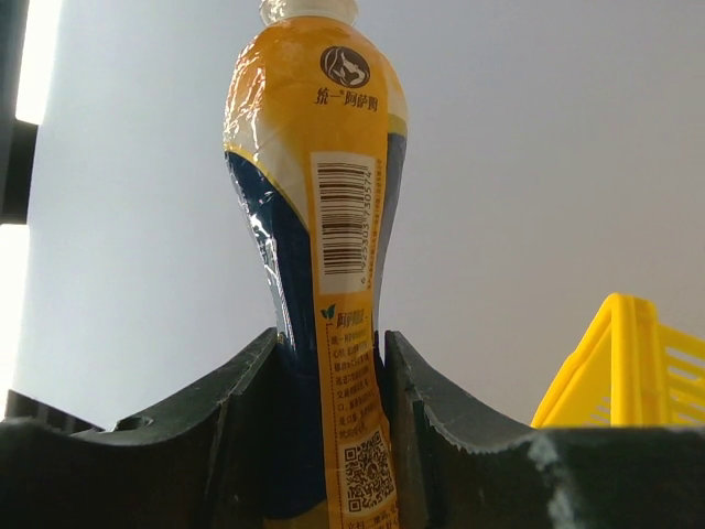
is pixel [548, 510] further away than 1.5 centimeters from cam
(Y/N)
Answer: Y.
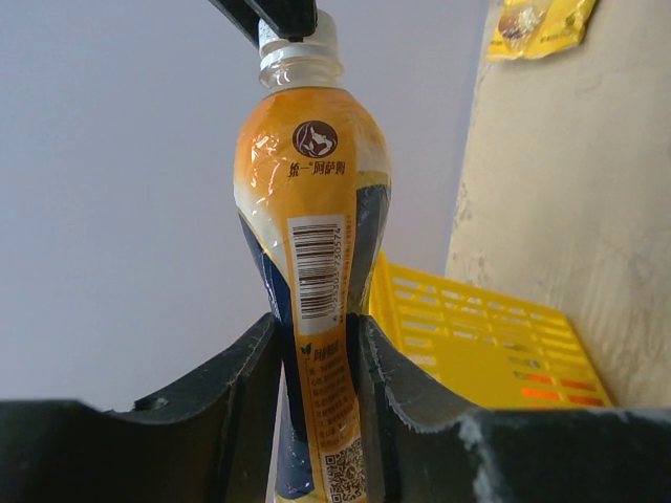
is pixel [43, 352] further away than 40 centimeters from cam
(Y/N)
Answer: Y.
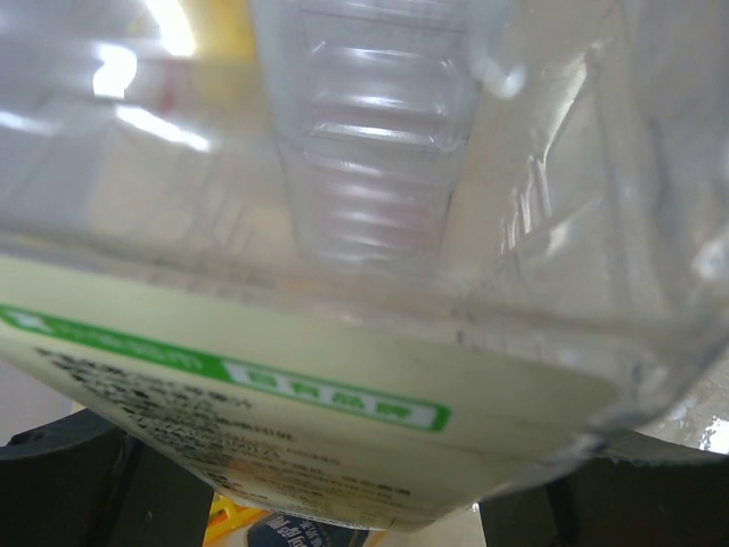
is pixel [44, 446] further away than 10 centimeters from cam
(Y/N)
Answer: N.
